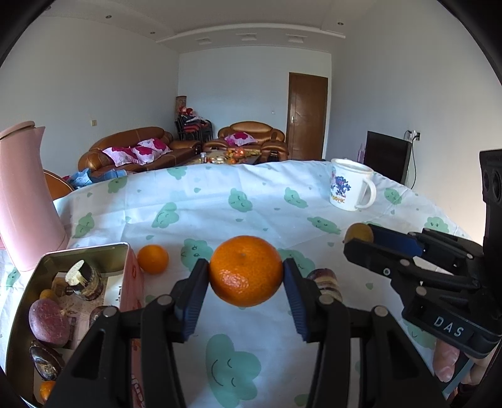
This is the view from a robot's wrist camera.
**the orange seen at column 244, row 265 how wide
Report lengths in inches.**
1.7 inches

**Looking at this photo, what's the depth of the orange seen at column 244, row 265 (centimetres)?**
10.4 centimetres

